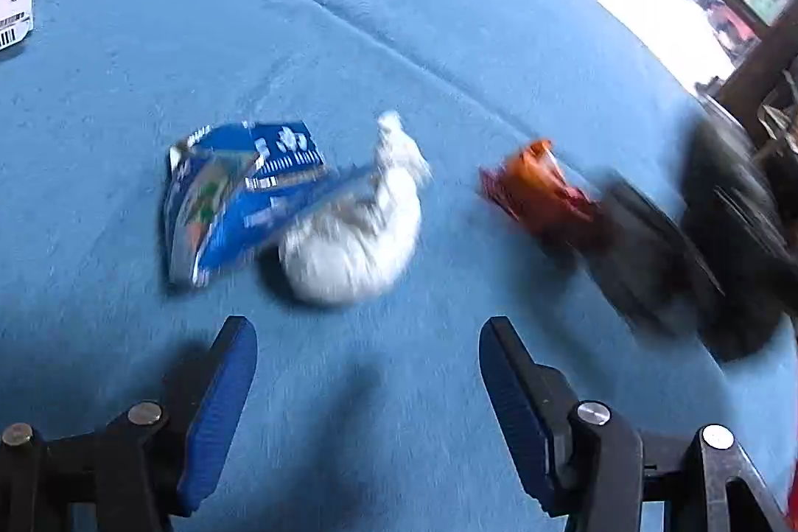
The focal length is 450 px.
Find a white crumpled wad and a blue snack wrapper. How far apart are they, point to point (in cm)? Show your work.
White crumpled wad: pixel (357, 235), depth: about 14.6 cm
Blue snack wrapper: pixel (237, 197), depth: about 14.8 cm
Gap across the image: about 4.2 cm
Depth gap = 14.8 - 14.6 = 0.2 cm
Total distance = sqrt(gap across the image^2 + depth gap^2) = sqrt(4.2^2 + 0.2^2) = 4.2 cm
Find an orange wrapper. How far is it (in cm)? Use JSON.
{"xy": [535, 187], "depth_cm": 21.3}
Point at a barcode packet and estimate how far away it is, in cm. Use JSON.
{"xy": [0, 1], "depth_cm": 17.8}
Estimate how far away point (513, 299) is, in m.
0.192
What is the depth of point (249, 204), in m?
0.150
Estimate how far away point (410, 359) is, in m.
0.162
